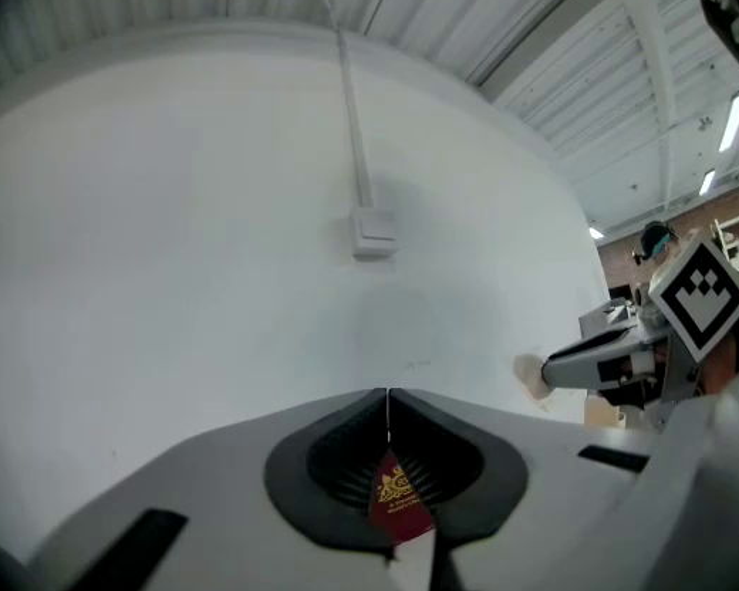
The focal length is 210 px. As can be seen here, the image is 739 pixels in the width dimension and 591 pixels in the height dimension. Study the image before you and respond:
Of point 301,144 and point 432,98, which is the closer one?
point 301,144

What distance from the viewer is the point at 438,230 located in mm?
489

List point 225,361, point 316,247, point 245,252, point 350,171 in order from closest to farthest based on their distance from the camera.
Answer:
point 225,361 < point 245,252 < point 316,247 < point 350,171

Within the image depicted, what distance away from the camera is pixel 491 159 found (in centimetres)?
68.6

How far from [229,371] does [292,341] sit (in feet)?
0.350

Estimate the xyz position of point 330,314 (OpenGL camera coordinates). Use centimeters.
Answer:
(-6.6, -3.3, -36.2)

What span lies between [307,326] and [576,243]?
4.786 feet

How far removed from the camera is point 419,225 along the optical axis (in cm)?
47.1

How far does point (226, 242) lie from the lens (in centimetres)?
31.8

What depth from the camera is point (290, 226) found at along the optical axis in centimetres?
36.3

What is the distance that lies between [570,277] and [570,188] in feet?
3.553

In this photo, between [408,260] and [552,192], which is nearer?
[408,260]

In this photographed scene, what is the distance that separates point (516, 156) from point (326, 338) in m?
1.201

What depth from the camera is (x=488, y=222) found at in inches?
22.74

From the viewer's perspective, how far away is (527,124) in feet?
3.713

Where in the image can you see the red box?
[394, 495]

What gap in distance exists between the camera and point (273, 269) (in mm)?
340

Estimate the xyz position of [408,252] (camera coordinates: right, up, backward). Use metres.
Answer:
(0.083, 0.092, -0.444)
